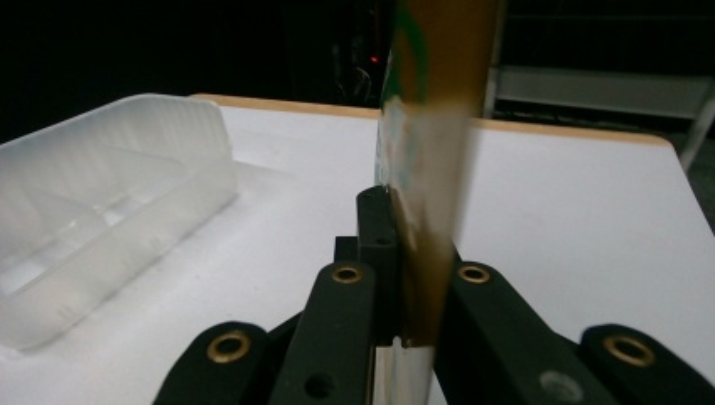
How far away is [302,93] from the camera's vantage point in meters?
1.585

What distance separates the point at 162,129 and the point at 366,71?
5.788ft

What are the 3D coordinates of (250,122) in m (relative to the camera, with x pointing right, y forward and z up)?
(-0.158, 0.544, 0.118)

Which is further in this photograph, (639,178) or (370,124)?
(370,124)

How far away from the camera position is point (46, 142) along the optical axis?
0.329 meters

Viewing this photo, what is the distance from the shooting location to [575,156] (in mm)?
392

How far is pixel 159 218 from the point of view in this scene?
0.979ft

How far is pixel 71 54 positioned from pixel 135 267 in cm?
120.4

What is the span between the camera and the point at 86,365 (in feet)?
0.765

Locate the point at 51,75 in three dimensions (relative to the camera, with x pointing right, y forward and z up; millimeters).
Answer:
(-917, 1093, 381)

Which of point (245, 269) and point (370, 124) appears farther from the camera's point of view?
point (370, 124)

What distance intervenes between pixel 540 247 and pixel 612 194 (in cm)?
10.8

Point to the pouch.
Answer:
(430, 127)

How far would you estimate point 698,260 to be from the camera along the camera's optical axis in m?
0.261

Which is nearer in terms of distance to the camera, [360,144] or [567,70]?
[360,144]

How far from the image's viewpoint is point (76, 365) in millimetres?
234

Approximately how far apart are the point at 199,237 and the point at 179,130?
0.423 feet

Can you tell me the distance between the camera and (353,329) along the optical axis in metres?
0.058

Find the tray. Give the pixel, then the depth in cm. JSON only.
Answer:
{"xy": [110, 169], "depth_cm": 37.6}
